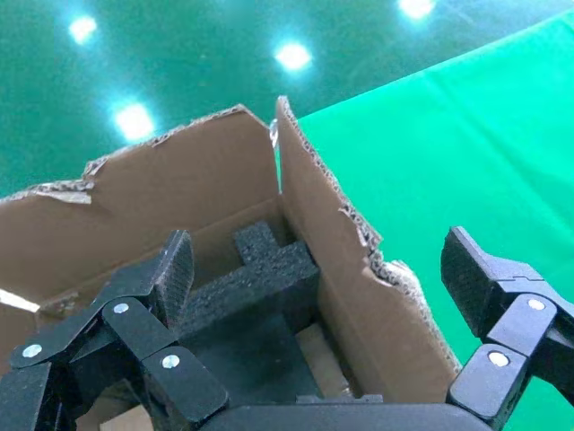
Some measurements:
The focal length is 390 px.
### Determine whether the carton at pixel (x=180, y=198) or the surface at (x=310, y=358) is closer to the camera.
The carton at pixel (x=180, y=198) is nearer the lens.

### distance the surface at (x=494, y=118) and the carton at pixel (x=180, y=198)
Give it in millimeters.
Roughly 444 millimeters.

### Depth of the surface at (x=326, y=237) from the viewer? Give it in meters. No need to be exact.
Depth: 0.31 meters.

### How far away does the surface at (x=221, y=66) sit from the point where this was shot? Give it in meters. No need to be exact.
Estimated at 0.58 meters.

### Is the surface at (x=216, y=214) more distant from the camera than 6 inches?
yes

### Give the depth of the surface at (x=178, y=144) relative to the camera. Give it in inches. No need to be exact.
I'd estimate 11 inches.

